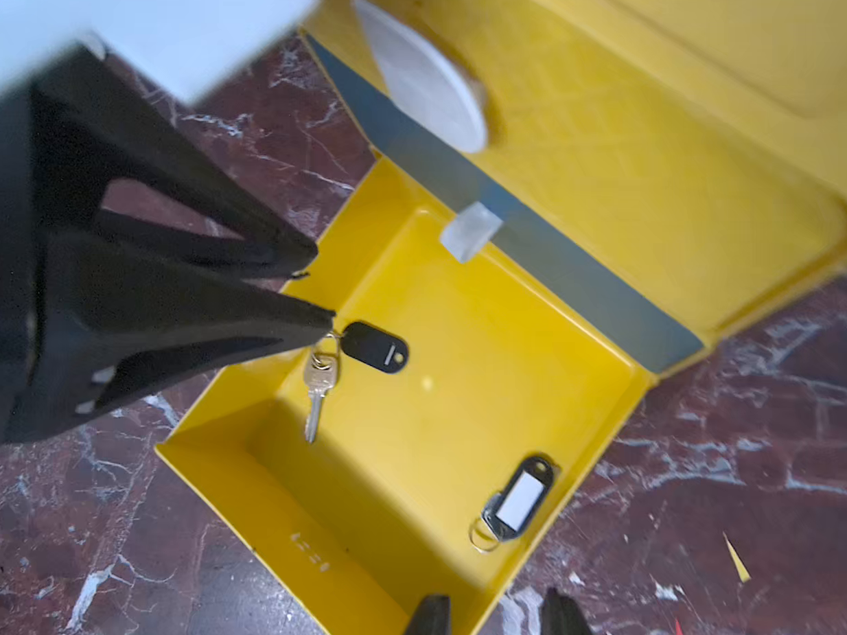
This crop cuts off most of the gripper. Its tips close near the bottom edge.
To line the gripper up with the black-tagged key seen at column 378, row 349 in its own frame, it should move 7.7cm to the left and 4.7cm down.
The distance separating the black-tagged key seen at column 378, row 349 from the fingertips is 22.7cm.
